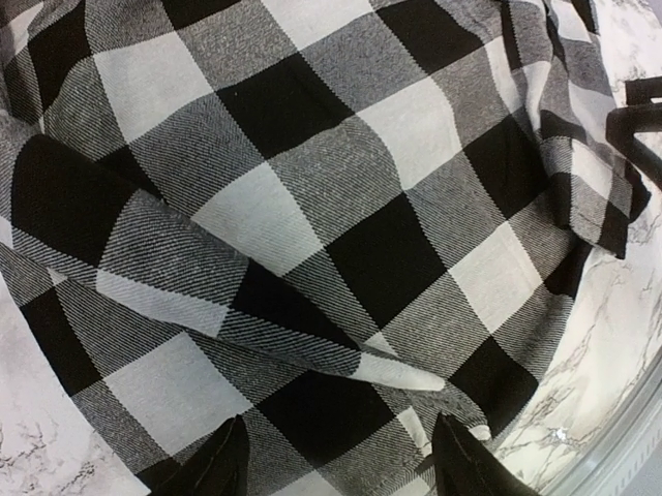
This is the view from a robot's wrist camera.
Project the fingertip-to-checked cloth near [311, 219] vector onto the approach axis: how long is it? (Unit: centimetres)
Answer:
Something like 5.2 cm.
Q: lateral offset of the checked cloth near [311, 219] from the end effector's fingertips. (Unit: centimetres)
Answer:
1.0 cm left to line up with the checked cloth near [311, 219].
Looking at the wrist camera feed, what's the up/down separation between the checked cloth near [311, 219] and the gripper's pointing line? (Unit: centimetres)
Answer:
A correction of 4.8 cm up.
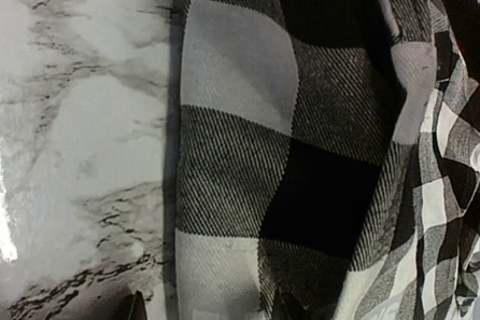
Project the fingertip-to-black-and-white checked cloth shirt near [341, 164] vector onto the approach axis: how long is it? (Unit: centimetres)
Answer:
Something like 2.1 cm.
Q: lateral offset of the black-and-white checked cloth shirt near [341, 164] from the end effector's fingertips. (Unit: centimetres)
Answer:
3.7 cm right to line up with the black-and-white checked cloth shirt near [341, 164].
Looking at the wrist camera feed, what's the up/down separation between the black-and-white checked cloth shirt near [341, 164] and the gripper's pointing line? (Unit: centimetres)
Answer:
A correction of 3.6 cm up.
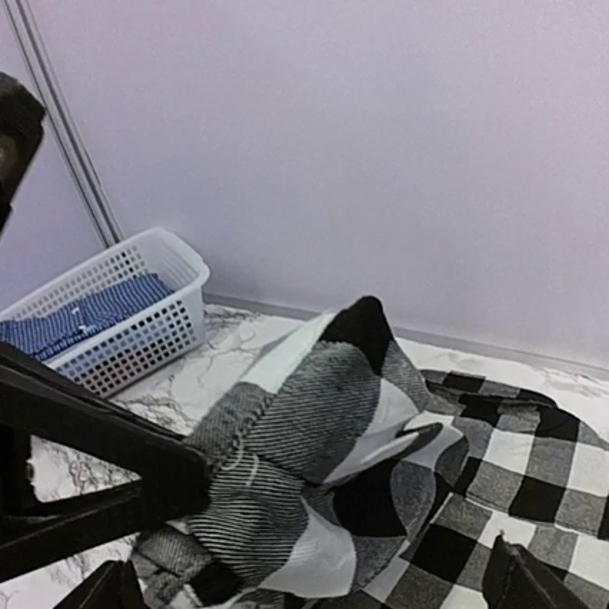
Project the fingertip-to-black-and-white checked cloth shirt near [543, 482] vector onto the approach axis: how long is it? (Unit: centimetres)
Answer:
Something like 21.6 cm.
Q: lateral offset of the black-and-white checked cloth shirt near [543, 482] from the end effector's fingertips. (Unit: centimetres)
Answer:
20.7 cm right to line up with the black-and-white checked cloth shirt near [543, 482].
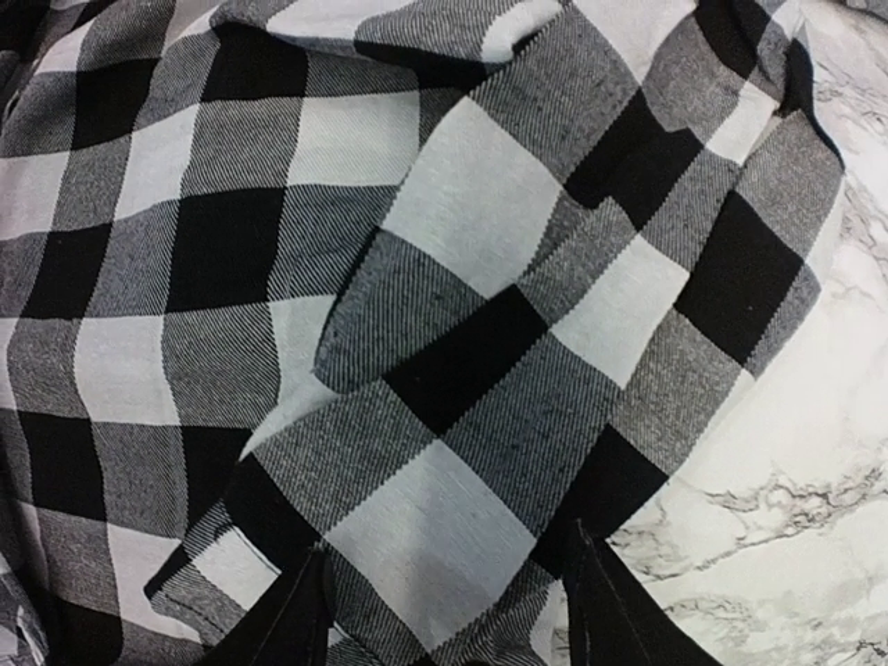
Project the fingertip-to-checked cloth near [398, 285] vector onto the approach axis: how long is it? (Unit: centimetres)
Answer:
Something like 4.6 cm.
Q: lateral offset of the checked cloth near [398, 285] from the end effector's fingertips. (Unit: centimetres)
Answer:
0.9 cm left to line up with the checked cloth near [398, 285].
